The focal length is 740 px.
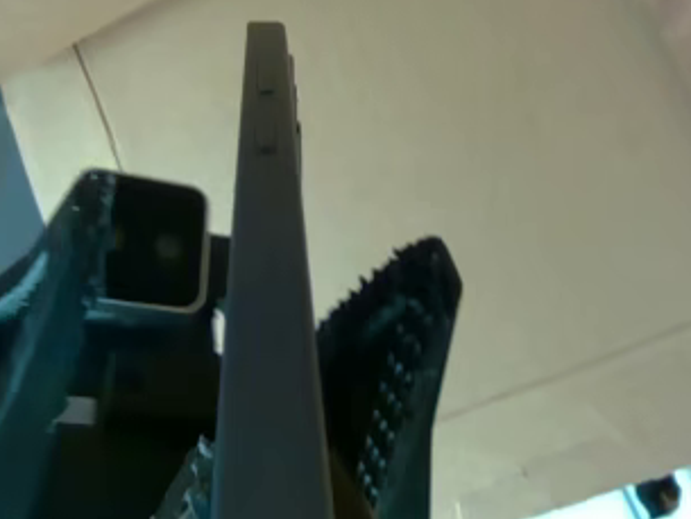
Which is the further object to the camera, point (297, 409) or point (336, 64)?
point (336, 64)

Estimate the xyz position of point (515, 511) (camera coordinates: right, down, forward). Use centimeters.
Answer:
(19.9, 29.6, 90.5)

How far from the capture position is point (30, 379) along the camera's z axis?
124 millimetres

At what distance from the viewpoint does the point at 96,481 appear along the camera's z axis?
0.167 m

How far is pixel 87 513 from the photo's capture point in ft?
0.524

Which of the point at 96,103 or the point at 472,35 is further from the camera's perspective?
the point at 96,103

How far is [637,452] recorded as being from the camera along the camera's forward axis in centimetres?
87.5

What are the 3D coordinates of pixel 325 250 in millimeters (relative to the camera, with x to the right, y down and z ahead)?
(-27, -12, 903)

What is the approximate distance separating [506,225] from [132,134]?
18.93 inches

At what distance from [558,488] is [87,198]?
34.35 inches

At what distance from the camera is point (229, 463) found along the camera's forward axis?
66 mm

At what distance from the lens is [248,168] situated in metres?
0.104

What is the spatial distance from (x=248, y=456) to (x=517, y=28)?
2.769 ft

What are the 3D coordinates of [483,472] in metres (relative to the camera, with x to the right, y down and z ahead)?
(0.162, 0.252, 0.906)

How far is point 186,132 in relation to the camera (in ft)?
3.003

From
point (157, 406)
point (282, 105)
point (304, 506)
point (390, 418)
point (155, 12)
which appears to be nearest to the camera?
point (304, 506)

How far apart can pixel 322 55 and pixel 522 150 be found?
0.259 meters

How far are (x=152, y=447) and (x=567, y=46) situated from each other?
0.772 meters

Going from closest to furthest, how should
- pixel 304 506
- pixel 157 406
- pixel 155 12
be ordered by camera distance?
pixel 304 506 < pixel 157 406 < pixel 155 12

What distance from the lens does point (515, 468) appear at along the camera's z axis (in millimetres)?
900

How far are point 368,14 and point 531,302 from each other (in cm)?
38.6

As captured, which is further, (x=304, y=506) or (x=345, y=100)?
(x=345, y=100)

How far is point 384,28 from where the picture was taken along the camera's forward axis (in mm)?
857
